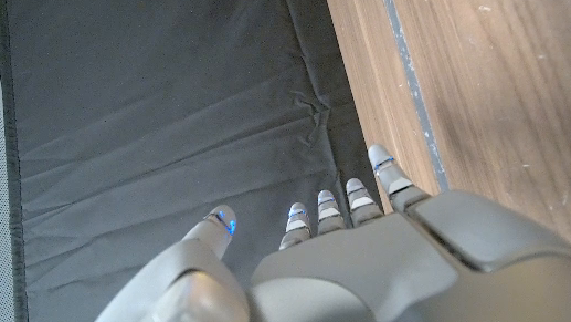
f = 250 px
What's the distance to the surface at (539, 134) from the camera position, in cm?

12.3

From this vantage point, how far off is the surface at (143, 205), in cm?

55.4

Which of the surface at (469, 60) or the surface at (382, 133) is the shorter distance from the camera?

surface at (469, 60)

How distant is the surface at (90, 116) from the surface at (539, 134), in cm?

78.7

